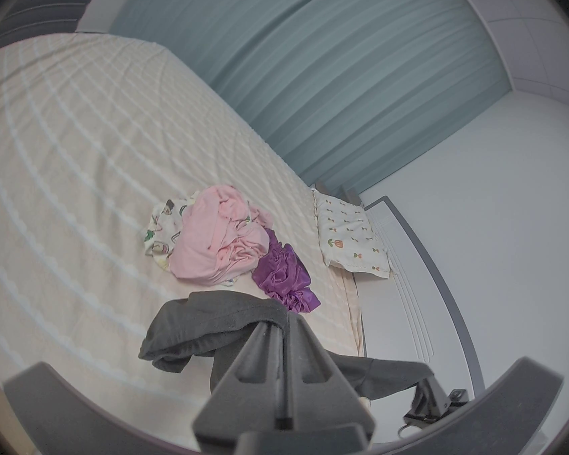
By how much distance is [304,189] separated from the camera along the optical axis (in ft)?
3.880

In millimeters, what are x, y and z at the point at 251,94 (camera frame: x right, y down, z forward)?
(-258, -1065, 1170)

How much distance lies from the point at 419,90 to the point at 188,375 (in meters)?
2.003

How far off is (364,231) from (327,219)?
0.806 ft

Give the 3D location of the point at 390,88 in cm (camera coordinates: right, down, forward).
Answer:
(84.4, -109.3, 100.6)

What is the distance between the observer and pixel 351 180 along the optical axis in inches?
61.88

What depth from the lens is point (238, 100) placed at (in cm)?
120.4

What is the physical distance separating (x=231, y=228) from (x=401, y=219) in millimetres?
1088

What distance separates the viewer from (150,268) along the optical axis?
25.5cm

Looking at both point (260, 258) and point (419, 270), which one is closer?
point (260, 258)

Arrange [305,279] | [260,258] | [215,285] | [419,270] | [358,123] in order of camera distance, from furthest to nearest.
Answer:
[358,123], [419,270], [305,279], [260,258], [215,285]

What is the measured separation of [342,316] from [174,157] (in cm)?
84.9

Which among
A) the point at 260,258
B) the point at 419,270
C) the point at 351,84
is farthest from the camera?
the point at 351,84

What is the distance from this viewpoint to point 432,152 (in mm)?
1163

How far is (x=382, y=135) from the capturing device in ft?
4.118

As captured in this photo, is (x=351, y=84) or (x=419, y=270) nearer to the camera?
(x=419, y=270)

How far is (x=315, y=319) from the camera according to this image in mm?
537

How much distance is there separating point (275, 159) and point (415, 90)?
1.323 meters

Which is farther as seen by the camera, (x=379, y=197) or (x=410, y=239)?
(x=379, y=197)

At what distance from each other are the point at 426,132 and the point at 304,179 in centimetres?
123.3

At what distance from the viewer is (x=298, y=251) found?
679 millimetres

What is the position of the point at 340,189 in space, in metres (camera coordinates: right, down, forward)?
(0.545, -0.366, 1.630)

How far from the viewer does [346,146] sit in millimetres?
1366
